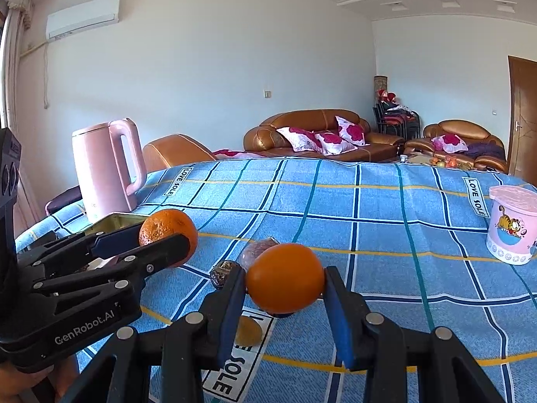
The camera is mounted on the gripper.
The smoother orange at (x=285, y=278) has a width of 3.8 centimetres.
Measured from the camera, the smoother orange at (x=285, y=278) is 10.6 centimetres away.
